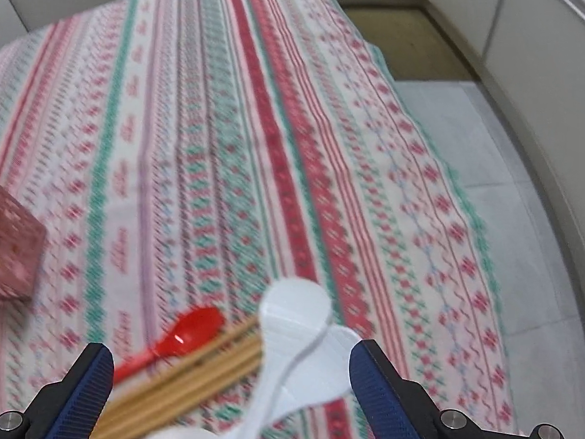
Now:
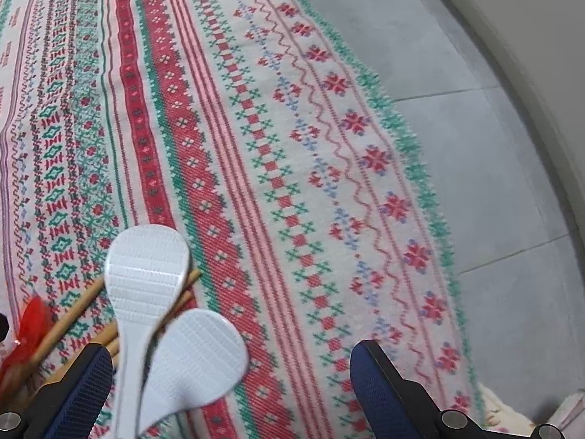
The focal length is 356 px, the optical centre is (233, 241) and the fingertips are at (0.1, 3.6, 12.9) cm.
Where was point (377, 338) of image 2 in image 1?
[453, 357]
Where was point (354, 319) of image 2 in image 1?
[439, 343]
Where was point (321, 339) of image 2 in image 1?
[416, 355]
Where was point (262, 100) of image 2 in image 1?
[380, 177]
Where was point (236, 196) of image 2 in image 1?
[361, 246]
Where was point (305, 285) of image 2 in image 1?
[407, 315]
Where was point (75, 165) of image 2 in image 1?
[222, 200]
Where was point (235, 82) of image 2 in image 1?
[359, 160]
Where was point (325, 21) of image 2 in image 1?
[419, 121]
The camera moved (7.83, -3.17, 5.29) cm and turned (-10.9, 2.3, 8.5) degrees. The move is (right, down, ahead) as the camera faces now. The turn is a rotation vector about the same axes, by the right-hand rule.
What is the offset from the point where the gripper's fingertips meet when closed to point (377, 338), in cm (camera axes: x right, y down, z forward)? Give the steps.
Match in image 1: (453, 357)
Lens distortion: too large to triangulate
Depth ≈ 16.7 cm
Right of the camera ≈ 7.4 cm
Down from the camera ≈ 5.0 cm
From the fingertips = (right, down, depth) − fingertips = (7.4, 5.0, 16.7) − (0.1, 3.6, 12.9) = (7.3, 1.4, 3.8) cm
Between the fingers? no
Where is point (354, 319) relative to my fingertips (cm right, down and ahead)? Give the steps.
Match in image 1: (439, 343)
Lens distortion: too large to triangulate
Depth ≈ 17.1 cm
Right of the camera ≈ 6.2 cm
Down from the camera ≈ 4.0 cm
From the fingertips = (right, down, depth) − fingertips = (6.2, 4.0, 17.1) − (0.1, 3.6, 12.9) = (6.1, 0.4, 4.2) cm
Between the fingers? no
